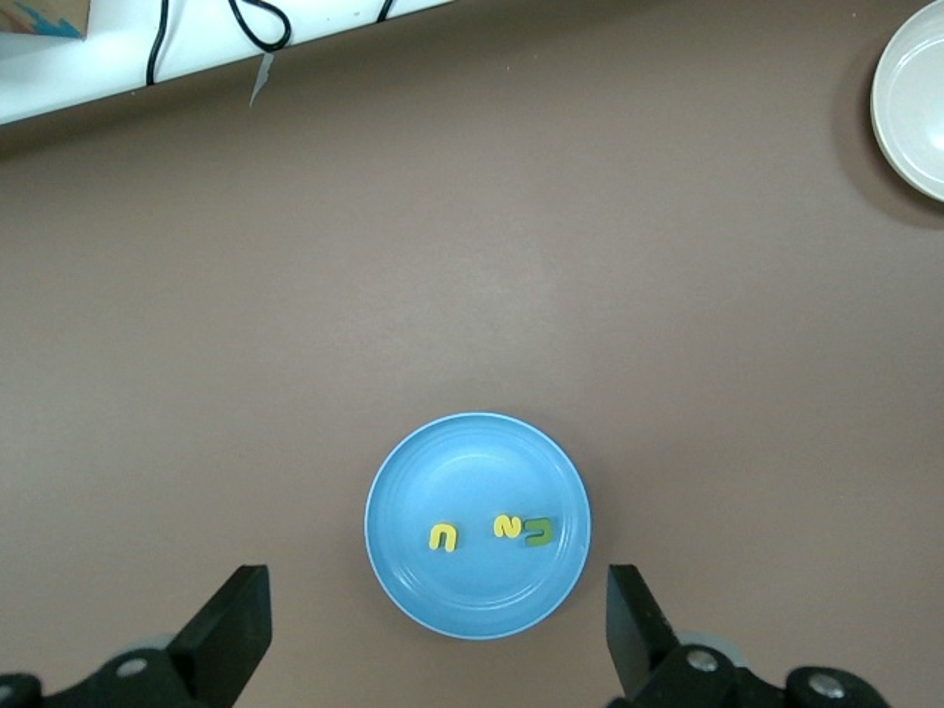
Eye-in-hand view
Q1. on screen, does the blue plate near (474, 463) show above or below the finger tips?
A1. above

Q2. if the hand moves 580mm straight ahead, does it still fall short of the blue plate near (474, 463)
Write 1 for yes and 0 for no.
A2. 0

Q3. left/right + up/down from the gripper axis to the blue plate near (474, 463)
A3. 8mm to the right, then 62mm down

